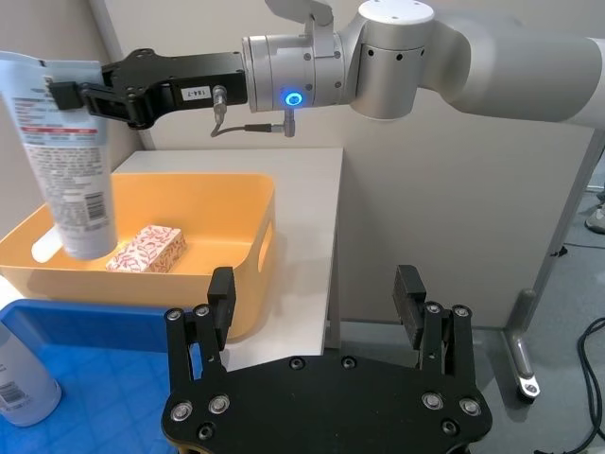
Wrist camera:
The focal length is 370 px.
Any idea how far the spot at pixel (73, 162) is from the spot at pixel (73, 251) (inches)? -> It's about 3.7 inches.
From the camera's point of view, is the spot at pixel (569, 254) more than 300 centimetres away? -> no
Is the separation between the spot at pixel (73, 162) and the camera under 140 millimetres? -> no
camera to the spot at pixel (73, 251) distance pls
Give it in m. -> About 0.340 metres.
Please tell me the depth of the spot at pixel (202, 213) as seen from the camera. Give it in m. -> The depth is 0.510 metres.
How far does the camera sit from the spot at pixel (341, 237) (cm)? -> 99.7 centimetres or so.
